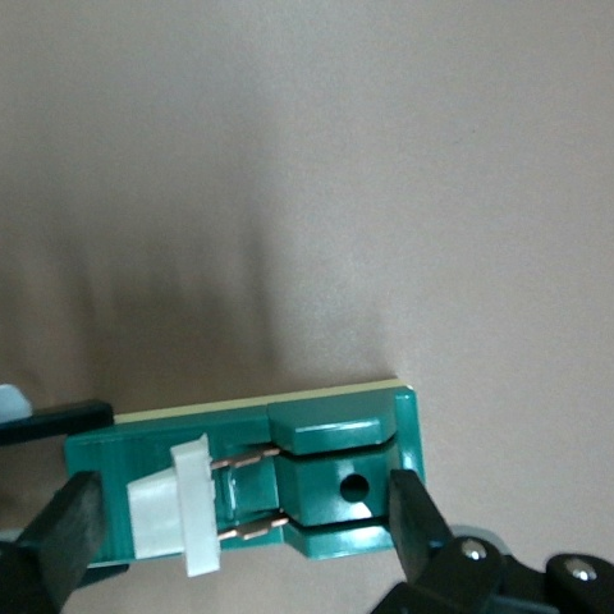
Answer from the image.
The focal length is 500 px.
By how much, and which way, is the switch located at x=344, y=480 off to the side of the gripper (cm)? right by 3.2
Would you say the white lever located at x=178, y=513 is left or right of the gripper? left
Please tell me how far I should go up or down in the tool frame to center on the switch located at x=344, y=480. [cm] up by 0.8
